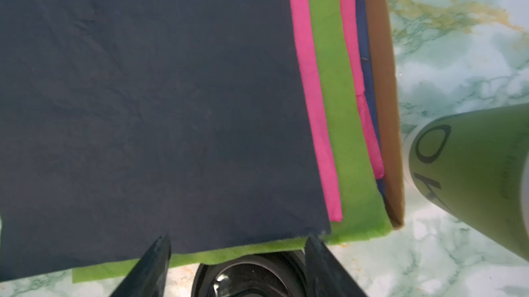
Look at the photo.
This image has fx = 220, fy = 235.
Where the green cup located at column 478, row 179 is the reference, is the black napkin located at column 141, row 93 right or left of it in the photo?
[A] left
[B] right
A

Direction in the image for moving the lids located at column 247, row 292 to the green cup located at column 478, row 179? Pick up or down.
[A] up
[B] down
A

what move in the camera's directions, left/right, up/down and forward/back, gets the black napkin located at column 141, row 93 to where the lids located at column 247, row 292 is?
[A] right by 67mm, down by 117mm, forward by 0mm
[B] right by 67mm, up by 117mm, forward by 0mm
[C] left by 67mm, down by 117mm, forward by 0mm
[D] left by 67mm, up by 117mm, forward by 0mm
A

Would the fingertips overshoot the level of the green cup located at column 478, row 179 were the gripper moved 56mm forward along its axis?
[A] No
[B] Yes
B

